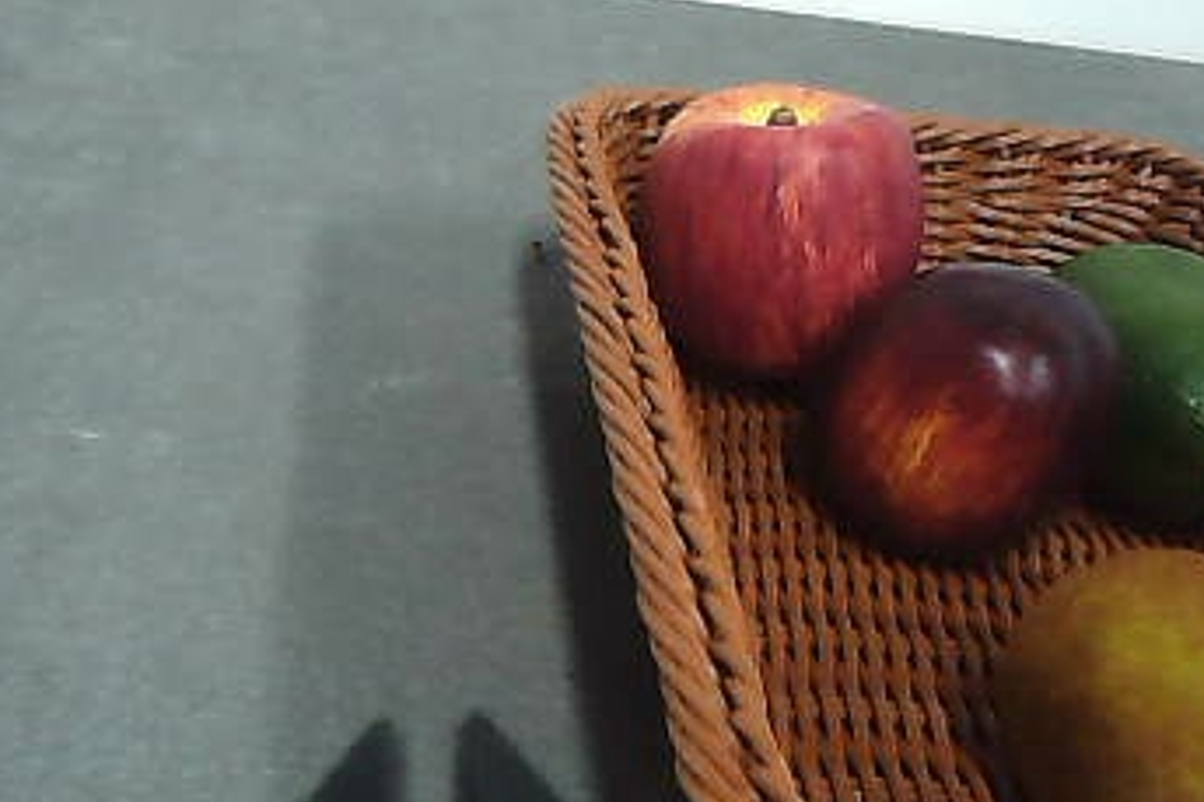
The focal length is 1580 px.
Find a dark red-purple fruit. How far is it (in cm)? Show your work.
Location: (964, 408)
Endpoints: (860, 526), (1070, 286)
Size in pixels = √((1070 - 860)² + (526 - 286)²) = 319 px
True size ≈ 6.7 cm
Distance from the camera = focal length · true size / size in pixels = 1580 · 6.7 / 319 = 33.2 cm
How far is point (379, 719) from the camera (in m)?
0.299
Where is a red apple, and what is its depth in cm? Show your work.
Location: (782, 225)
Endpoints: (770, 85), (796, 368)
Size in pixels = √((796 - 770)² + (368 - 85)²) = 284 px
True size ≈ 7.2 cm
Distance from the camera = focal length · true size / size in pixels = 1580 · 7.2 / 284 = 40.1 cm
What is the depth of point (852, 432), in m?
0.341
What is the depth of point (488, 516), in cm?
36.1
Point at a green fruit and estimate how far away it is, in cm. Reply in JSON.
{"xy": [1188, 376], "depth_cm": 34.7}
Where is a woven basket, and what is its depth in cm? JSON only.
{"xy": [687, 558], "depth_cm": 25.5}
